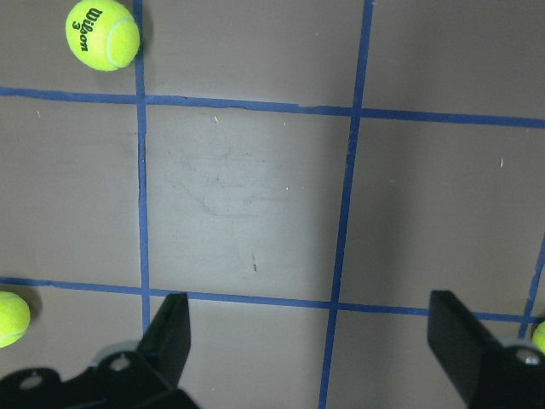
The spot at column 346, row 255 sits 18.9 in from the camera.
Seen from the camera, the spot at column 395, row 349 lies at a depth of 20.2 in.
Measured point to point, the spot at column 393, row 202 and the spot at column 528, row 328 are 9.5 in apart.
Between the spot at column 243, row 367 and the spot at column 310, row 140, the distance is 12.3 in.
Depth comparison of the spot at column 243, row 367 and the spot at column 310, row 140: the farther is the spot at column 243, row 367.
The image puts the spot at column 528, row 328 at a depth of 19.6 in.
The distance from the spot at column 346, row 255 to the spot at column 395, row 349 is 5.8 in.
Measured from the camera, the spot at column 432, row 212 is 18.2 in away.
